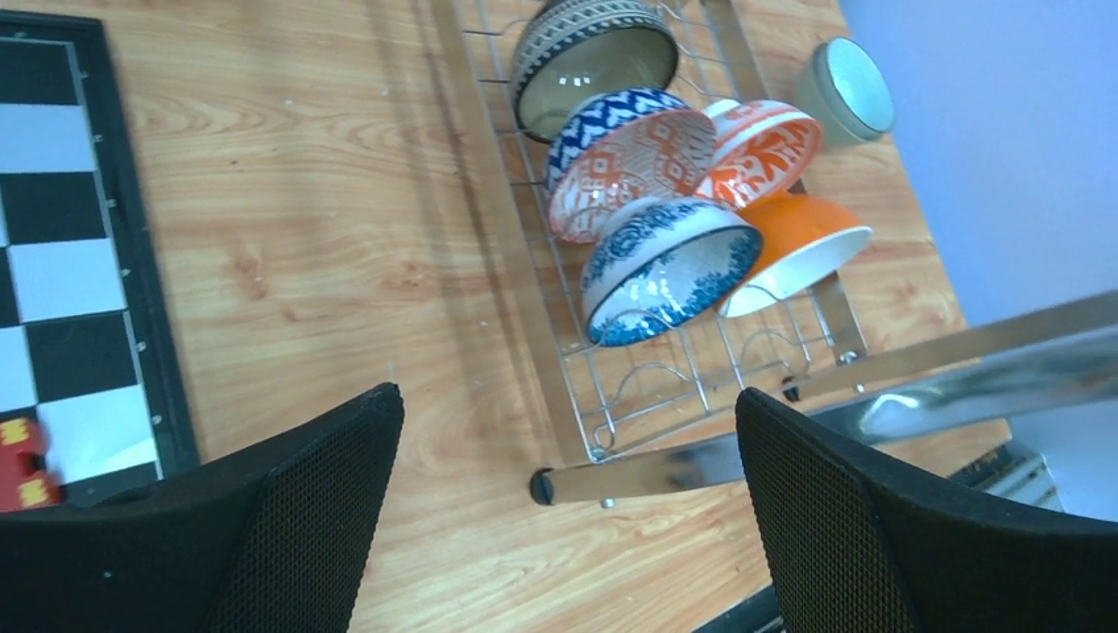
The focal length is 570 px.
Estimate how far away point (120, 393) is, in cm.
25.2
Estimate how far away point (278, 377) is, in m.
0.30
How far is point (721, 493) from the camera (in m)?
0.44
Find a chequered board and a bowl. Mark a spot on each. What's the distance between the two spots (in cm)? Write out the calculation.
Chequered board: pixel (83, 335), depth ≈ 25.1 cm
Bowl: pixel (654, 290), depth ≈ 39.5 cm
Difference in the image plane ≈ 27.8 cm
Depth difference = 39.5 - 25.1 = 14.4 cm
Total distance = √(difference in the image plane² + depth difference²) = √(27.8² + 14.4²) = 31.3 cm
